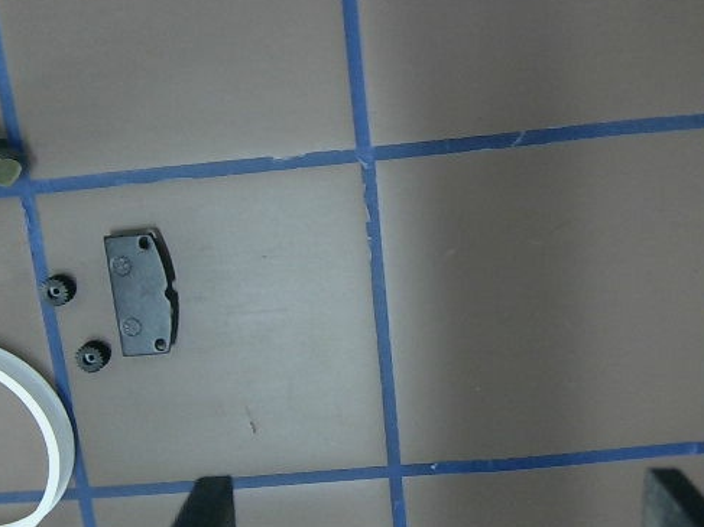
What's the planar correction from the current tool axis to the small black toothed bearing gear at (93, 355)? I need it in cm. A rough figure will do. left by 22 centimetres, down by 6 centimetres
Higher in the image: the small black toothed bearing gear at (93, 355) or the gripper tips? the small black toothed bearing gear at (93, 355)
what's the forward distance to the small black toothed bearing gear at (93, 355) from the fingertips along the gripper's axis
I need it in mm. approx. 319 millimetres
